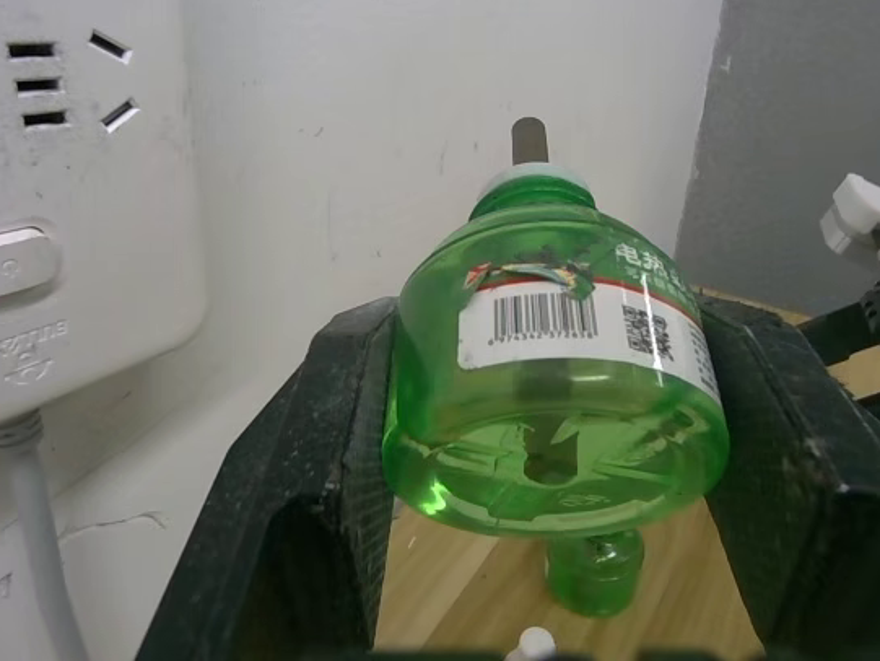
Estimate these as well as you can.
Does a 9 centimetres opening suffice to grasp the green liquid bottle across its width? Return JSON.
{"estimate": true}
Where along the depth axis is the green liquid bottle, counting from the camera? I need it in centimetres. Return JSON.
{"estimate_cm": 6.4}
